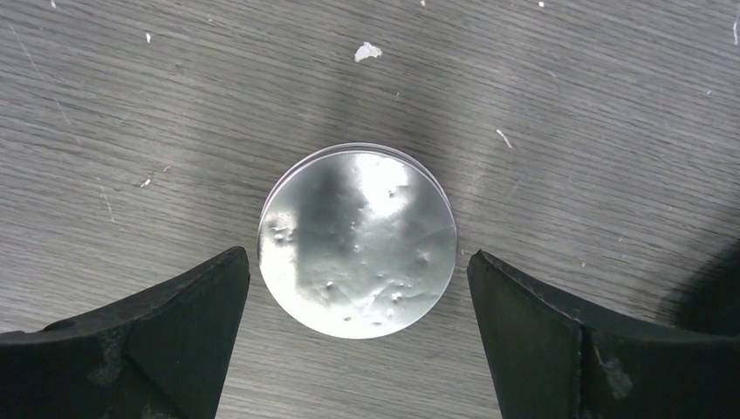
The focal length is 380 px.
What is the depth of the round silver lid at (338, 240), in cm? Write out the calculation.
Physical span ≈ 7.3 cm
Opposite edges: (258, 240), (457, 240)
Apparent span = 457 − 258 = 199 px
Distance = focal length × physical span ÷ apparent span = 380 × 7.3 ÷ 199 = 13.9 cm
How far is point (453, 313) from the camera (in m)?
0.176
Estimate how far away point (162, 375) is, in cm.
8.6
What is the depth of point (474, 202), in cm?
16.2
